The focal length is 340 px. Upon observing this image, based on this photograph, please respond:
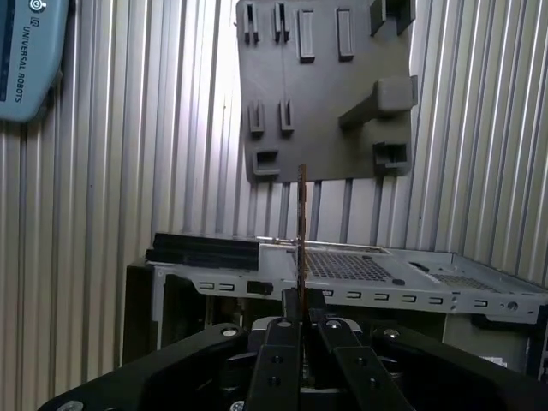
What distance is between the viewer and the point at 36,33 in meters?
0.35

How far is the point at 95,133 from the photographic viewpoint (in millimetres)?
404

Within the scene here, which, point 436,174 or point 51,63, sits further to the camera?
point 436,174

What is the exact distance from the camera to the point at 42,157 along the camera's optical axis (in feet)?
1.32

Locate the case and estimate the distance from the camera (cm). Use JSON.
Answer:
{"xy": [360, 274], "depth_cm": 29.0}

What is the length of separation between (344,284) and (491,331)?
14.1 centimetres

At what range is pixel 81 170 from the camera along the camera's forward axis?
1.324 feet

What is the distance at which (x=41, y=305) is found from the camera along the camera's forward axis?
0.42m

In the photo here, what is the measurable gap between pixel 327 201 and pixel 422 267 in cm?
13.4

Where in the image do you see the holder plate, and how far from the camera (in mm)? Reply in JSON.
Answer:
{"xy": [317, 112], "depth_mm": 407}

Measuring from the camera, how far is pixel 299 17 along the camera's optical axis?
1.285 feet

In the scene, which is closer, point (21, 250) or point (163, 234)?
point (163, 234)

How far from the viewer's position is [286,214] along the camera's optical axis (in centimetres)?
42.1

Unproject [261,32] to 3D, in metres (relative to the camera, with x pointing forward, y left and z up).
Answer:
(0.393, 0.015, 0.207)

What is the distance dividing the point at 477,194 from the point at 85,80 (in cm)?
50.3

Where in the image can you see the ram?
[301,232]

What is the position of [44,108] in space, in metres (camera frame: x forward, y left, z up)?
(0.380, 0.262, 0.115)

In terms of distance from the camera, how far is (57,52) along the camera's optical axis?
35.6 cm

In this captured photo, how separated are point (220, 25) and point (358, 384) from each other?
1.369ft
